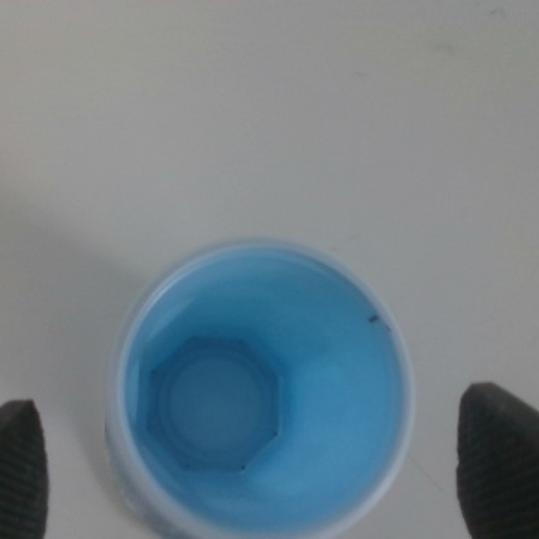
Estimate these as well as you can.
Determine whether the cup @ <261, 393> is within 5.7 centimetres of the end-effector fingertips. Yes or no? no
